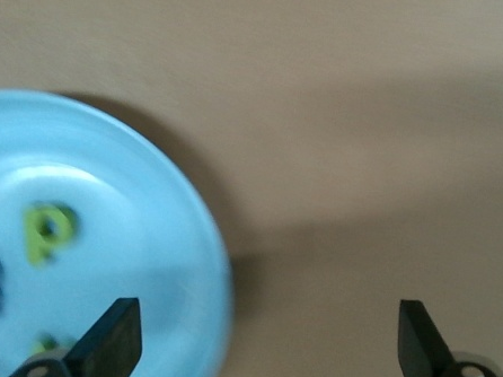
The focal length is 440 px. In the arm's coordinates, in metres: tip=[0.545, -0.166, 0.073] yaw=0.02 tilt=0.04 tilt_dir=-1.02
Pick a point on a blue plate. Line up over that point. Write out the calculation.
Blue plate: pixel (11, 150)
Going straight down, the gripper lands at: (275, 251)
Gap right in the image: about -0.137 m
Gap up in the image: about 0.062 m
Image right, in the arm's axes = (cos(yaw), sin(yaw)) = (cos(0.02), sin(0.02)) = (1.000, 0.020)
Image up, in the arm's axes = (-sin(yaw), cos(yaw)) = (-0.020, 1.000)
Move = gap right * image right + gap up * image up = -0.137 * (1.000, 0.020) + 0.062 * (-0.020, 1.000) = (-0.138, 0.059) m
Goal = tip + move = (0.545, -0.166) + (-0.138, 0.059) = (0.407, -0.107) m
Length of the move = sqrt((-0.138)^2 + 0.059^2) = 0.150 m
Lined up before the move (within 0.02 m)? 0.150 >= 0.02, so no
